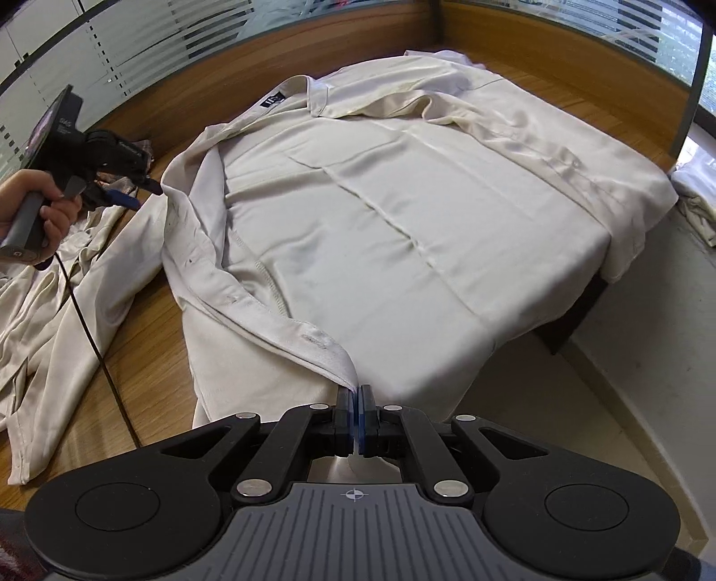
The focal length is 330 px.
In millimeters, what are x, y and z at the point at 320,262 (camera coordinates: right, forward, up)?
(-32, 289, 43)

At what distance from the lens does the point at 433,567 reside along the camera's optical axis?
0.038 m

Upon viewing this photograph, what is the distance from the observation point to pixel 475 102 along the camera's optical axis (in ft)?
1.336

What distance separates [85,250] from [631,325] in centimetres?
111.1

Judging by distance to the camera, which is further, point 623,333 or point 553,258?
point 623,333

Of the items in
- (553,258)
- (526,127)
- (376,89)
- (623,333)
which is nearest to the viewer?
(553,258)

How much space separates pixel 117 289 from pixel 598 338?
1051mm

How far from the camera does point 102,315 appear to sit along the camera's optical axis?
29.4 centimetres

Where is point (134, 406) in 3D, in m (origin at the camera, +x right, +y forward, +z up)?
(-0.205, 0.252, -0.088)

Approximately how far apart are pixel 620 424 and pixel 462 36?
117.7cm

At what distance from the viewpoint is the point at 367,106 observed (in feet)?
1.346

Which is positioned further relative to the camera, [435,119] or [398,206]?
[435,119]

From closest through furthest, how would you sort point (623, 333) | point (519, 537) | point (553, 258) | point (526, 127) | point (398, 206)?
point (519, 537), point (553, 258), point (398, 206), point (526, 127), point (623, 333)

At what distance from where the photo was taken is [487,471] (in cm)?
6.5

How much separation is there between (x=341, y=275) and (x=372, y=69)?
17.50 inches

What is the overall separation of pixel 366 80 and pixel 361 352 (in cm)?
46.4

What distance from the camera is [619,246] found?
267 millimetres

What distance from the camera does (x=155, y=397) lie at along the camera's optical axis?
0.831ft

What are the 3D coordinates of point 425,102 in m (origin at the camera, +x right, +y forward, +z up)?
(0.095, 0.392, 0.289)

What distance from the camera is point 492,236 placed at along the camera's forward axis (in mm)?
275

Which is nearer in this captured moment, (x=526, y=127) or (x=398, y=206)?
(x=398, y=206)

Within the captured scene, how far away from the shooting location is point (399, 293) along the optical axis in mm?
260

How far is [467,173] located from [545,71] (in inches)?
16.02
